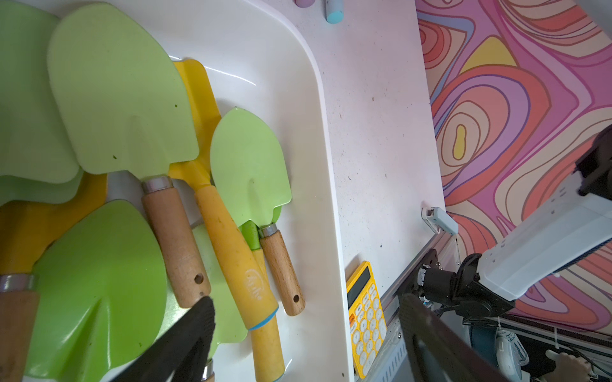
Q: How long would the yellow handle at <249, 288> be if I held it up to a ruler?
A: 9.9cm
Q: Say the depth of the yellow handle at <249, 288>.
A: 14.2cm
